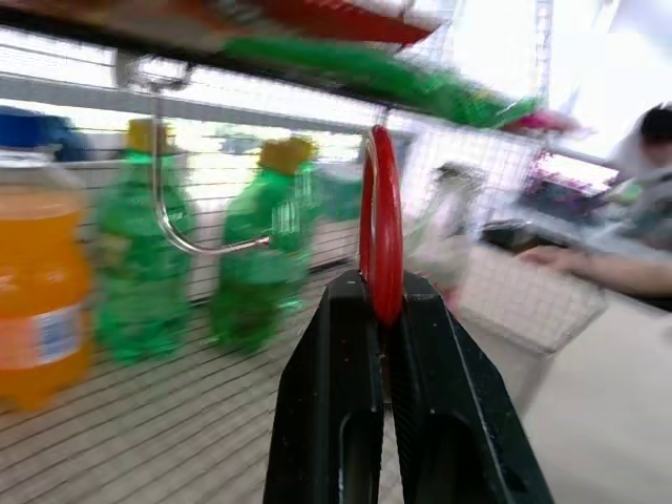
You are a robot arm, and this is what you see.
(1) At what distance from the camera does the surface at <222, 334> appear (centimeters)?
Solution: 32.2 centimetres.
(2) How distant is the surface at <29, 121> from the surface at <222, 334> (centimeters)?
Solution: 18.8 centimetres.
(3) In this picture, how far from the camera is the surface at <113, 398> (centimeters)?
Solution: 25.7 centimetres.
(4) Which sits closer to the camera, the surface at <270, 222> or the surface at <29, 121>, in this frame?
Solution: The surface at <29, 121>.
